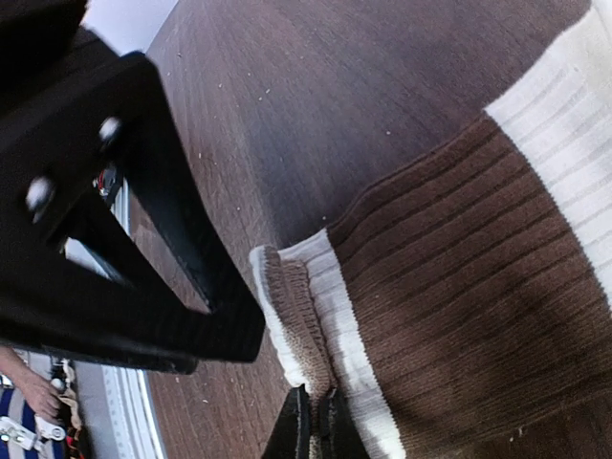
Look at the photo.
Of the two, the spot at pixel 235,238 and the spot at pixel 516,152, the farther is the spot at pixel 235,238.
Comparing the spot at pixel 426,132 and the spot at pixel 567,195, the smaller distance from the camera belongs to the spot at pixel 567,195.
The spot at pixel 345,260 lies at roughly 101 mm from the camera.
